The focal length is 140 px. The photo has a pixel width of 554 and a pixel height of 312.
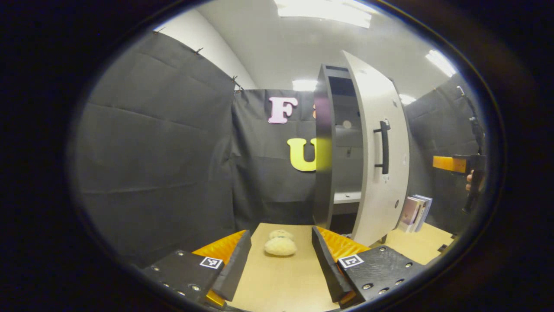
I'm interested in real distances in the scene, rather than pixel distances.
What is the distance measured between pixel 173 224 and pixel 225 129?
2.993ft

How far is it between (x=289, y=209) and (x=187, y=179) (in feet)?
2.568

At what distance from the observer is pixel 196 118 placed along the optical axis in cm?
77.7

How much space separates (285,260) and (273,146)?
96.9 cm

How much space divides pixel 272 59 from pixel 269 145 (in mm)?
2167

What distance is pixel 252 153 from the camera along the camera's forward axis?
3.841 ft

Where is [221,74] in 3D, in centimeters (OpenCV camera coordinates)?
(-50.8, -87.4, 99.2)

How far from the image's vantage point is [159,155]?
1.672ft

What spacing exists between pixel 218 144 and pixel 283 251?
0.925m

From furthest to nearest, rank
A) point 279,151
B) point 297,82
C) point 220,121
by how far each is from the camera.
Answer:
point 297,82 > point 279,151 > point 220,121

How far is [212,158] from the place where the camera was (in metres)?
0.929

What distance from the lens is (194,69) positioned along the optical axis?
67.1 cm

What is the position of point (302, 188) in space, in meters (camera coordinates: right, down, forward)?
(0.211, 0.283, 1.056)

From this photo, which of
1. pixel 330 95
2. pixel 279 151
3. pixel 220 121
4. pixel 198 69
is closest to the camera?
pixel 330 95

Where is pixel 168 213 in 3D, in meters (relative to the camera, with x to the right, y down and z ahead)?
(-0.561, 0.332, 0.500)

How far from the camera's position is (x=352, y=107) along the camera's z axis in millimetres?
733

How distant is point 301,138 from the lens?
1231mm

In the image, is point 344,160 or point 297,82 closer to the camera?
point 344,160

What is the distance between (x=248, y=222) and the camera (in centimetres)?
103.1

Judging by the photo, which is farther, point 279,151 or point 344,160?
point 279,151

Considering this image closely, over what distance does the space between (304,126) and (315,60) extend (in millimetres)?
1976

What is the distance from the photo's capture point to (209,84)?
0.868m

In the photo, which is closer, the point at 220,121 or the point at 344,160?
the point at 344,160
